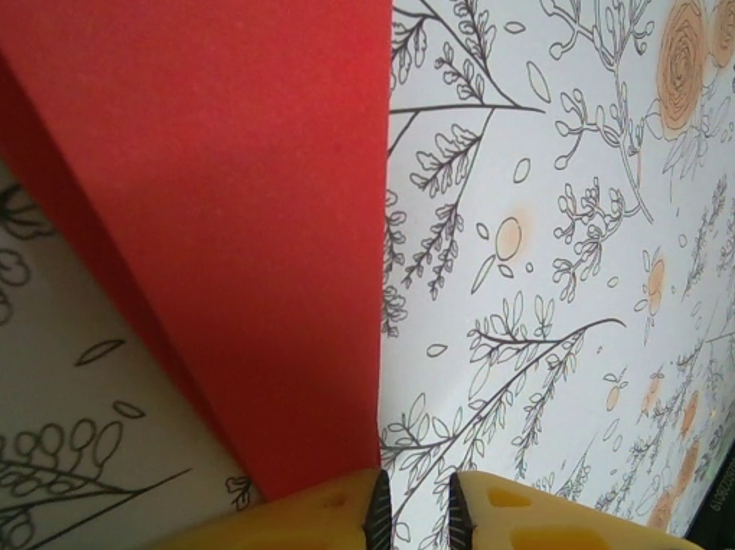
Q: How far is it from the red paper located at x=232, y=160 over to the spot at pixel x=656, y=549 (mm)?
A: 64
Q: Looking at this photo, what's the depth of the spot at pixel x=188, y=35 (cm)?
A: 5.6
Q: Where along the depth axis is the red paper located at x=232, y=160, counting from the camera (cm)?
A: 6.3
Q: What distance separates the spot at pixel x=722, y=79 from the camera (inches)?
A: 7.4
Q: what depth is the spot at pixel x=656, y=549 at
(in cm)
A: 6.0
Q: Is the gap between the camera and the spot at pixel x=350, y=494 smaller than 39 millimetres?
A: nope
